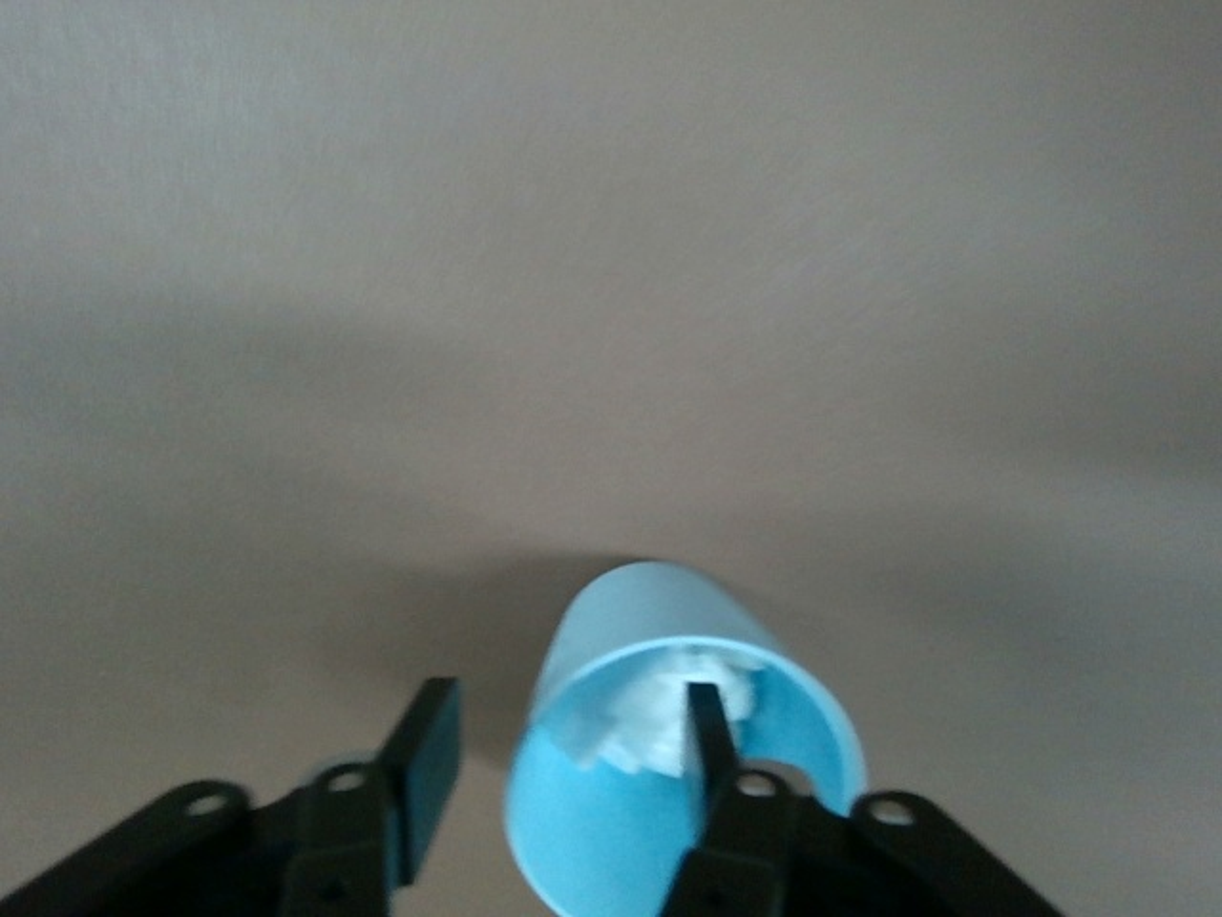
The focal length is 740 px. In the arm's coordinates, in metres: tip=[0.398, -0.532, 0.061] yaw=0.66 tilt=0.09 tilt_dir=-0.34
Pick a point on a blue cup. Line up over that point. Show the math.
Blue cup: pixel (600, 830)
Where the gripper would land: (571, 700)
Error right in the image ≈ 0.006 m
Error up in the image ≈ -0.028 m
Image right, in the arm's axes = (cos(yaw), sin(yaw)) = (cos(0.66), sin(0.66)) = (0.790, 0.613)
Image up, in the arm's axes = (-sin(yaw), cos(yaw)) = (-0.613, 0.790)
Move = error right × image right + error up × image up = 0.006 × (0.790, 0.613) + (-0.028) × (-0.613, 0.790) = (0.022, -0.018) m
Target = tip + move = (0.398, -0.532) + (0.022, -0.018) = (0.420, -0.550) m
Length of the move = √(0.022² + (-0.018)²) = 0.028 m
Already lined up (within 0.02 m)? 0.028 ≥ 0.02, so no
